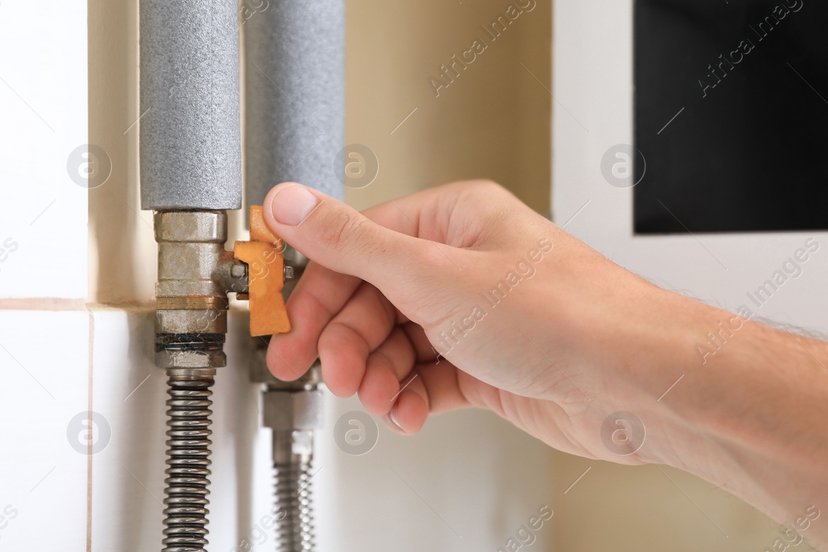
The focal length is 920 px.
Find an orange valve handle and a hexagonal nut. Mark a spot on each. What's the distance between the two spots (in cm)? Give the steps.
Orange valve handle: pixel (263, 276), depth ≈ 36.7 cm
Hexagonal nut: pixel (190, 358), depth ≈ 35.4 cm
Offset in the image plane ≈ 4.1 cm
Depth offset = 36.7 − 35.4 = 1.3 cm
Straight-line distance = √(offset in the image plane² + depth offset²) = √(4.1² + 1.3²) = 4.3 cm
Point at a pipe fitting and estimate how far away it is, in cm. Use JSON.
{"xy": [193, 288], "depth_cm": 35.5}
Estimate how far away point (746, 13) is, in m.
0.45
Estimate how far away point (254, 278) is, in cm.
36.5
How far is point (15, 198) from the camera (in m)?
0.33
